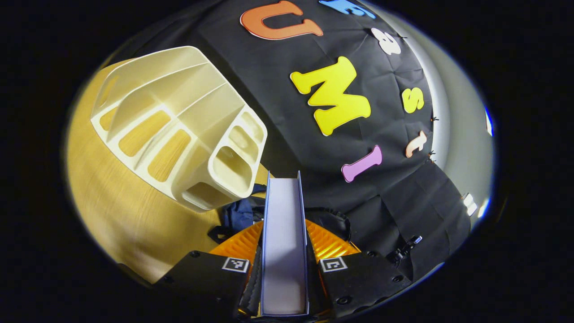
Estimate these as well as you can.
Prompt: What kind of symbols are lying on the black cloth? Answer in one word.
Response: Letters

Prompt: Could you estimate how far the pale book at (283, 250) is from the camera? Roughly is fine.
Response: About 94 mm

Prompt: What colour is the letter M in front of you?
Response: The letter M is yellow.

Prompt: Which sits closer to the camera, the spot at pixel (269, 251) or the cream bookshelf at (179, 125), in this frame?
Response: The spot at pixel (269, 251)

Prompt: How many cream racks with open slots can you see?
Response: There is one cream rack with open slots.

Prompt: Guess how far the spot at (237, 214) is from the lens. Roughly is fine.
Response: About 312 mm

